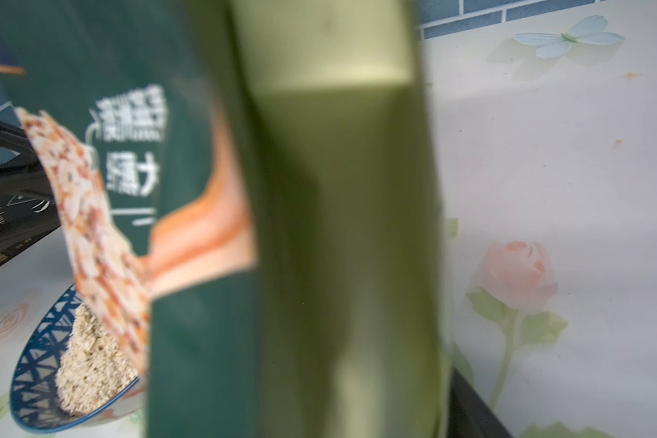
- Left of the end effector or right of it, where's the bowl at (34, 400)?
- left
- How far away along the pointing direction is the bowl at (34, 400) from the gripper fingertips?
- 1.7 inches
